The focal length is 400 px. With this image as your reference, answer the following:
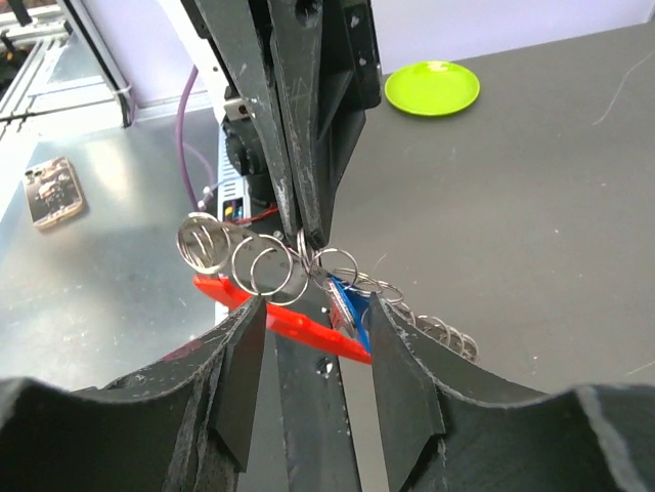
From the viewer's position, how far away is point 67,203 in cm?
59.3

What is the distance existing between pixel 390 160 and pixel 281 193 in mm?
466

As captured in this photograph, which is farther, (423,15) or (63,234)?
(423,15)

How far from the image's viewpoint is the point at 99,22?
630 mm

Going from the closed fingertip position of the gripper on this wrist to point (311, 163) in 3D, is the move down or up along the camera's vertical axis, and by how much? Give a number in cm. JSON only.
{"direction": "up", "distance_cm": 5.0}

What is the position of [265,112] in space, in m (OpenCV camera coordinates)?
(-0.022, -0.048, 0.141)

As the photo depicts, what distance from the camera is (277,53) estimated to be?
136 mm

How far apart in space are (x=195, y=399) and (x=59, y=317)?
20.41 inches

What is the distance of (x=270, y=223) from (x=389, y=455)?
0.442 meters

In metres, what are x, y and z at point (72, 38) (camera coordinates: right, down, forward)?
(-0.615, -0.507, 0.955)

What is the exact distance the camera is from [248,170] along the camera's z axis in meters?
0.472

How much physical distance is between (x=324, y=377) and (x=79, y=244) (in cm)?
39.7

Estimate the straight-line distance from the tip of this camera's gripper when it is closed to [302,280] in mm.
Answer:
11

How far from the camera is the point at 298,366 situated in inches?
16.31

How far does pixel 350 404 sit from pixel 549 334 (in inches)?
8.42

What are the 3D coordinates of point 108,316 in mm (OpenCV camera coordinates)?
(-262, 80, 476)

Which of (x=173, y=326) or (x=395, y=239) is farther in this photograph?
(x=395, y=239)

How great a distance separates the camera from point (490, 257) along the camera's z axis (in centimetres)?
46.7

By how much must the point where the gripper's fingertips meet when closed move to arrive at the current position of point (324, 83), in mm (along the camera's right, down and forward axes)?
(3, -90, 21)

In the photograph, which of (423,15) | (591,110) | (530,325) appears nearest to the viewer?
(530,325)

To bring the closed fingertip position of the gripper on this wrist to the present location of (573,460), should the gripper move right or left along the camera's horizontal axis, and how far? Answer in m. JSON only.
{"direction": "right", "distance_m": 0.026}

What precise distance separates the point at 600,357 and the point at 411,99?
45.5cm

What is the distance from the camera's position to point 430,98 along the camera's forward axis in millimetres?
646

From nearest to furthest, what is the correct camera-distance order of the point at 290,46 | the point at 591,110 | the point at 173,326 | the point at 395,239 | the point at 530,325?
1. the point at 290,46
2. the point at 530,325
3. the point at 173,326
4. the point at 395,239
5. the point at 591,110

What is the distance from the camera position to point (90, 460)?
0.043 m

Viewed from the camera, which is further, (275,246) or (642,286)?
(642,286)

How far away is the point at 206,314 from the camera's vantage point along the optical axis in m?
0.463
